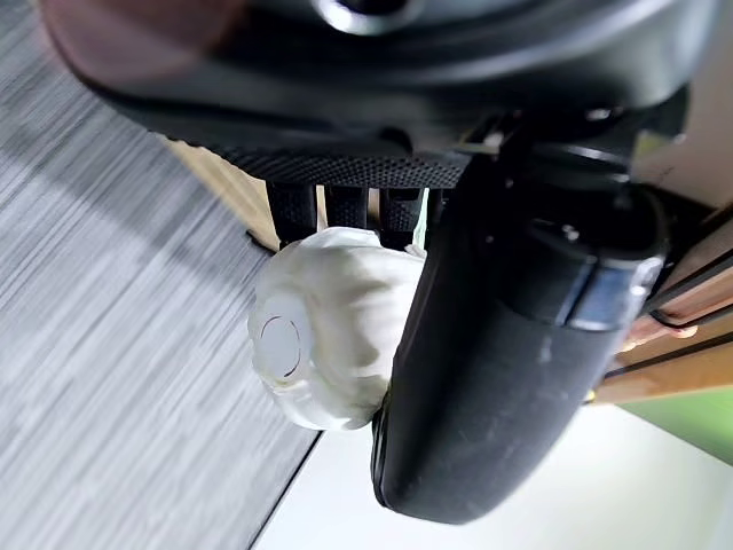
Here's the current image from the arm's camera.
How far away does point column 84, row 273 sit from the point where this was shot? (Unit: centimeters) Roughly 73.9 cm
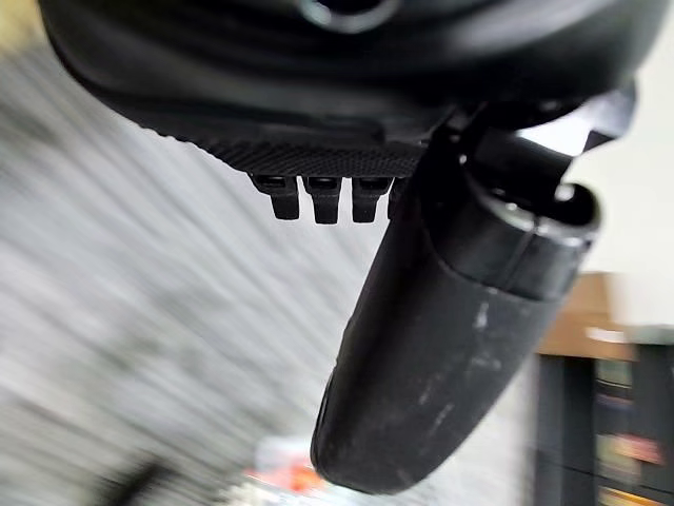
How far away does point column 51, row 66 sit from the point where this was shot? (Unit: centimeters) Roughly 56.1 cm
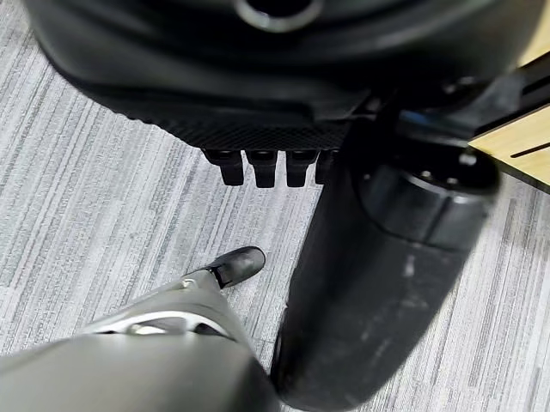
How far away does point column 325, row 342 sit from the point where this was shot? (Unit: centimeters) Roughly 6.2 cm
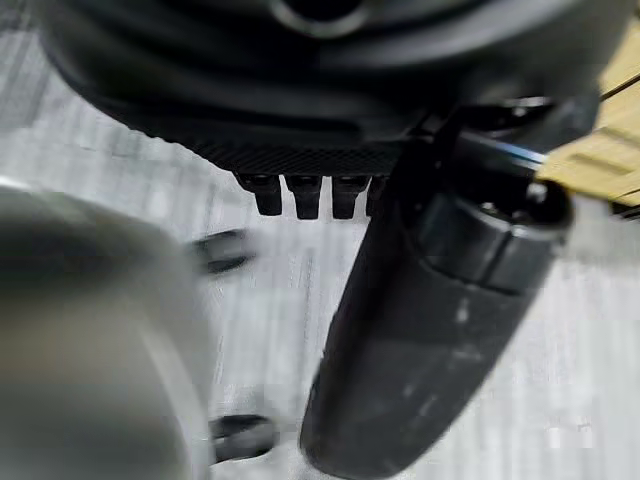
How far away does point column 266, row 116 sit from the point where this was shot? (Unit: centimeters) Roughly 5.4 cm
